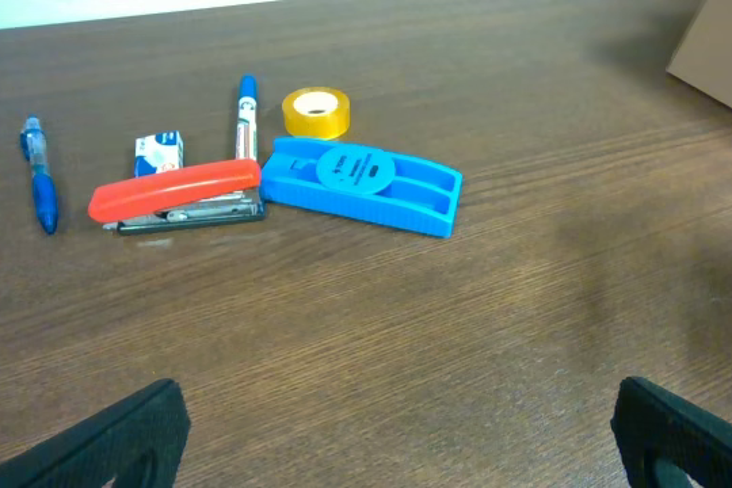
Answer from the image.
<question>hand lined up w/ the marker to within 50 millimetres?
(A) Yes
(B) No</question>
<answer>B</answer>
<question>For alignment with the yellow tape roll, how should the TCP move across and up or down in its own frame?
(A) right 73 millimetres, then up 13 millimetres
(B) left 73 millimetres, then up 13 millimetres</question>
<answer>B</answer>
<question>Give the distance from the end effector fingertips to the blue flat box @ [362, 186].
(A) 144 millimetres
(B) 307 millimetres
(C) 99 millimetres
(D) 210 millimetres</question>
<answer>D</answer>
<question>What is the lateral distance, with direction, from the gripper tips to the red stapler?
(A) right 141 millimetres
(B) left 141 millimetres</question>
<answer>B</answer>
<question>Please say if the blue pen is on the left or right of the tool.
(A) left
(B) right</question>
<answer>A</answer>
